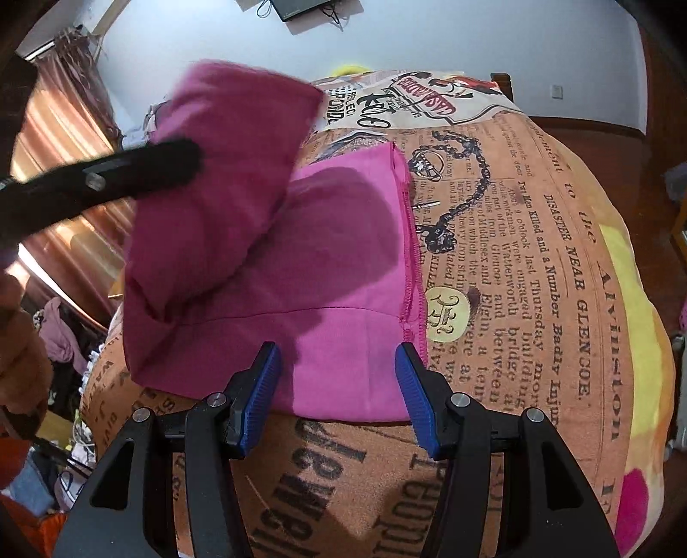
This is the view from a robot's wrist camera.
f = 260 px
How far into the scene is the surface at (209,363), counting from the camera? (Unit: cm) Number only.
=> 11.7
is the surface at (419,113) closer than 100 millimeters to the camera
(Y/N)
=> N
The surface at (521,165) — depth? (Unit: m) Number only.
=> 0.203
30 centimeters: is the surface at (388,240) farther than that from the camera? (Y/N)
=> N
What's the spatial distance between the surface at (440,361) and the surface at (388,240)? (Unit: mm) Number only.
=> 77
